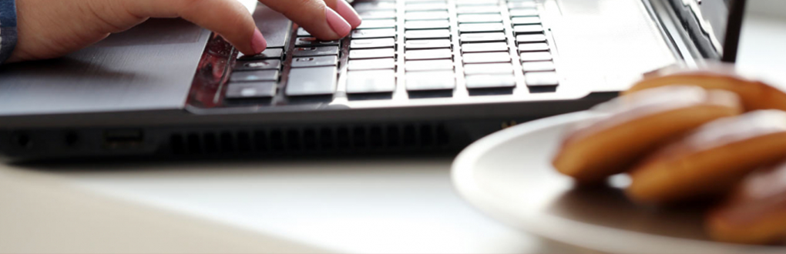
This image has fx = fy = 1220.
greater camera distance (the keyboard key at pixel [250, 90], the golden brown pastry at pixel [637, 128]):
keyboard key
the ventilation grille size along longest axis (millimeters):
91
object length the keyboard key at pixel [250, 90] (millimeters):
16
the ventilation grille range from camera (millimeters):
401
